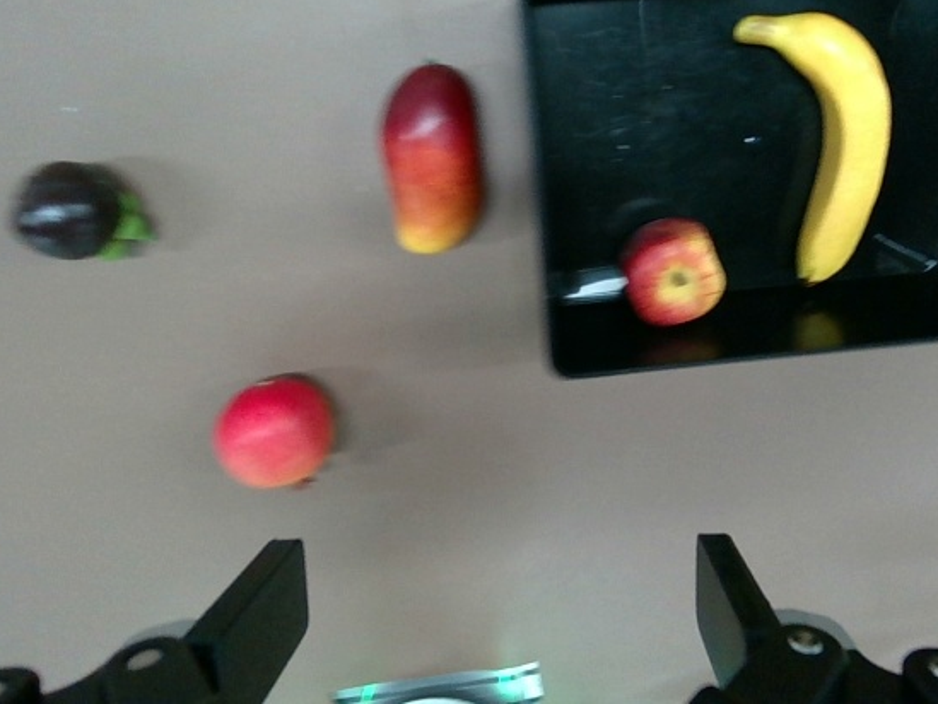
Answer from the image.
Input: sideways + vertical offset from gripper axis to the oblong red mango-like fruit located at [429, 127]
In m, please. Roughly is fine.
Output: 0.06 meters to the left / 0.15 meters up.
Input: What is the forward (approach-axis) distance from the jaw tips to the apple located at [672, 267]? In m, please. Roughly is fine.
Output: Roughly 0.27 meters.
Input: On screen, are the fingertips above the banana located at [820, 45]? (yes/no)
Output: No.
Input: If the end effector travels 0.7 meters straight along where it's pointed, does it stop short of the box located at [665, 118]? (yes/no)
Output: No.
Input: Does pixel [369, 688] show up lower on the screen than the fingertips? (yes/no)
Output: Yes.
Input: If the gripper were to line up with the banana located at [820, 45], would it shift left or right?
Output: Right.
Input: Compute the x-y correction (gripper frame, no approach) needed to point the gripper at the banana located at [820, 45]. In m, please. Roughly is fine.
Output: 0.18 meters to the right / 0.20 meters up.
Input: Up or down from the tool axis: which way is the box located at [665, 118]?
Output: Up.
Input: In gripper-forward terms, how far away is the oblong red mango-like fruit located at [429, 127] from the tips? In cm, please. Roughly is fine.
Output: Roughly 25 centimeters.
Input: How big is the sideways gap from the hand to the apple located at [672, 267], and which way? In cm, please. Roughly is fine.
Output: 9 centimeters to the right.
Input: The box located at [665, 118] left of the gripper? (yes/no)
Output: No.
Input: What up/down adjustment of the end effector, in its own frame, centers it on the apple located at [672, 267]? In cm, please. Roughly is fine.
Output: 6 centimeters up.
